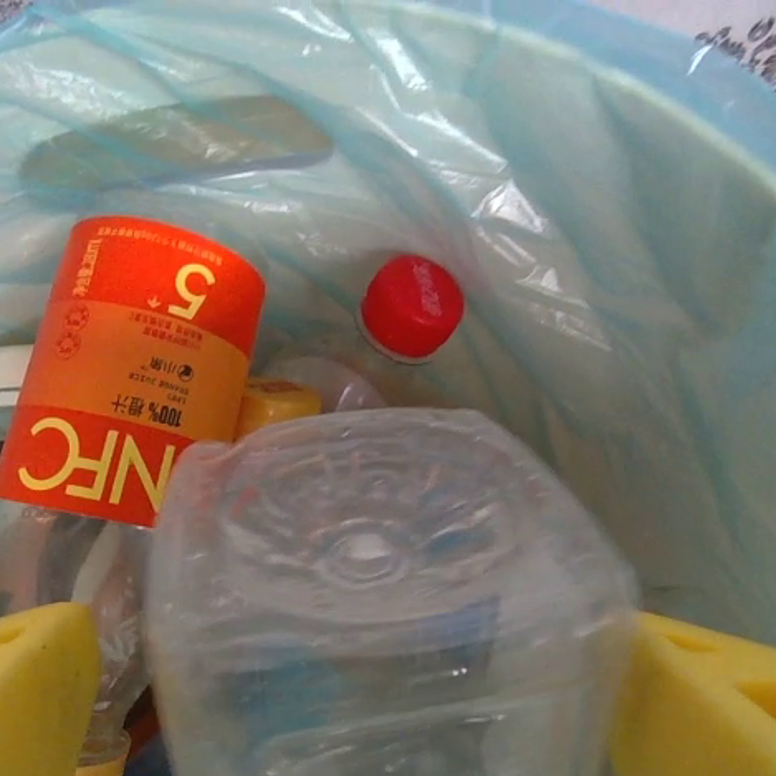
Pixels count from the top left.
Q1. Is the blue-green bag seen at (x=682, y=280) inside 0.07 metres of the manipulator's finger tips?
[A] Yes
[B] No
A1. B

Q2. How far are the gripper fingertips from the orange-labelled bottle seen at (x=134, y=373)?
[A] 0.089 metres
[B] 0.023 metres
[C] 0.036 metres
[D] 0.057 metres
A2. A

